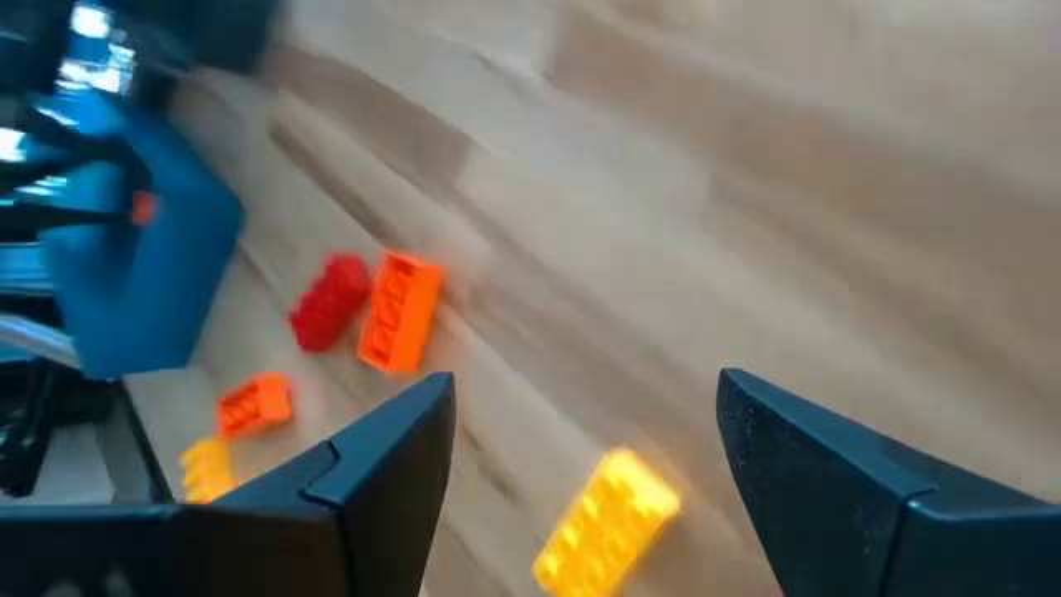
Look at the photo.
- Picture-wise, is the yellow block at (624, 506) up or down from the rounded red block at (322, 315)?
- Down.
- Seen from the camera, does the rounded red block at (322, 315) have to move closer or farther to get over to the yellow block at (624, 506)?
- Closer.
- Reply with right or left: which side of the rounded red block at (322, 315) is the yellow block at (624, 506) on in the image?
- Right.
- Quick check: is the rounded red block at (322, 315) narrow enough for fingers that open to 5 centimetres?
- Yep.
